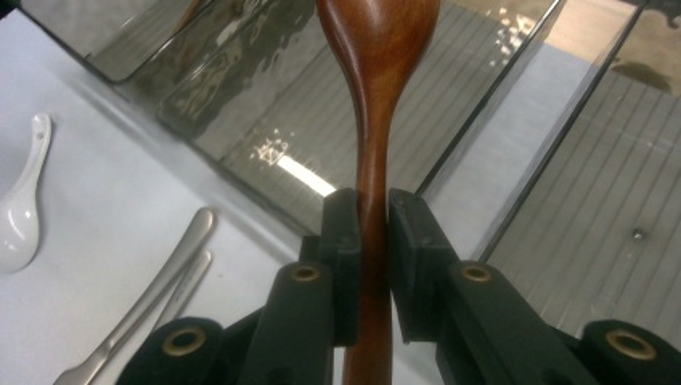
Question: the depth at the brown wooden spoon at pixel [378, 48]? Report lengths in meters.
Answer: Roughly 0.086 meters.

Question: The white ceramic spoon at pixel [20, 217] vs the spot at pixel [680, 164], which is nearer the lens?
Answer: The spot at pixel [680, 164].

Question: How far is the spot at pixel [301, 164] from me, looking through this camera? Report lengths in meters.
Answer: Roughly 0.263 meters.

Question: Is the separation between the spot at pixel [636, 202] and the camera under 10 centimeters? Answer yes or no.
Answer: No.

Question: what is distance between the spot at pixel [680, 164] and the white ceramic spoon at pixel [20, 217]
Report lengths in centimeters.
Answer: Roughly 48.4 centimeters.

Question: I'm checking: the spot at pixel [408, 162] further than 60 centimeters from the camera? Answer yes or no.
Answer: No.

